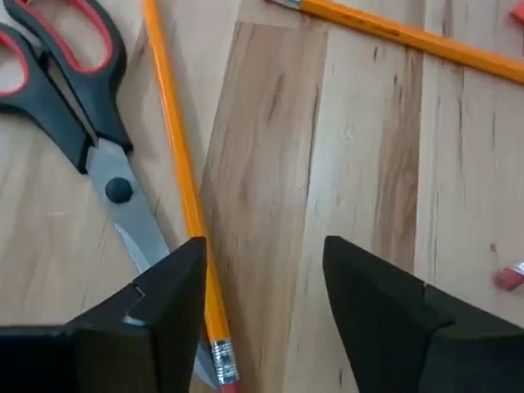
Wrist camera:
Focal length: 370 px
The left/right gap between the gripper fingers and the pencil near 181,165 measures 3.3 centimeters left.
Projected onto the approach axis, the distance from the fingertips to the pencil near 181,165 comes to 4.7 centimeters.
